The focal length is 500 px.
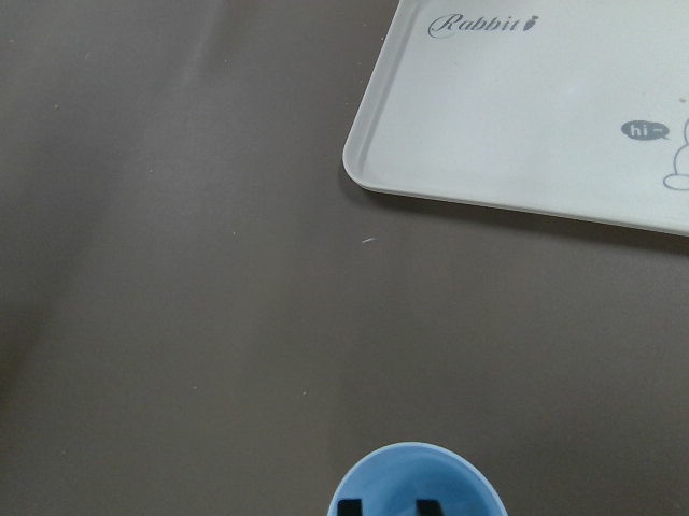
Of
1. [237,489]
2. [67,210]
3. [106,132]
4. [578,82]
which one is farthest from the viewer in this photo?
[106,132]

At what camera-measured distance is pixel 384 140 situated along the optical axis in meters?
0.391

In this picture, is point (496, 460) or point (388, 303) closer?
point (496, 460)

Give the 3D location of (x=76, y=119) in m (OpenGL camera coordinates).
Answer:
(-0.277, 0.141, -0.512)

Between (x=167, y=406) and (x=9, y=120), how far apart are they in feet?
1.331

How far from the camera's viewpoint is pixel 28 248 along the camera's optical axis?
45.2 cm

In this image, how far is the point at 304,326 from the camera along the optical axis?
345 mm

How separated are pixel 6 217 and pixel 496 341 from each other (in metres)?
0.462

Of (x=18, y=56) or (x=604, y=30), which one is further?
(x=18, y=56)

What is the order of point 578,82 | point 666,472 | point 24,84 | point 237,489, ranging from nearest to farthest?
point 666,472 → point 237,489 → point 578,82 → point 24,84

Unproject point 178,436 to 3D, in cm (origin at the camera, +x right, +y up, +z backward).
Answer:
(-11.3, -12.2, -33.6)

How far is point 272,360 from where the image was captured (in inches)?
13.40

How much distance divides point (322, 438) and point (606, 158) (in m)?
0.262

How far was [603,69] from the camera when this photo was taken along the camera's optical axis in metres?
0.363

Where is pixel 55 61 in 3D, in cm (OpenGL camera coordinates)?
(-33.3, 22.4, -56.9)

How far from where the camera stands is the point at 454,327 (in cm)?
31.6

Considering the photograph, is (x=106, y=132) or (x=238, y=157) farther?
(x=106, y=132)

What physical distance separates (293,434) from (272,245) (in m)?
0.139

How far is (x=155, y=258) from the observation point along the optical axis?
407 millimetres

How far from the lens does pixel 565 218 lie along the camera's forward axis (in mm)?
326

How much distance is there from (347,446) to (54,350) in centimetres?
25.3

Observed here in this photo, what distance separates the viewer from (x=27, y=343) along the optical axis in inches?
15.99

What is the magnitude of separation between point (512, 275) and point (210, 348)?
8.46 inches
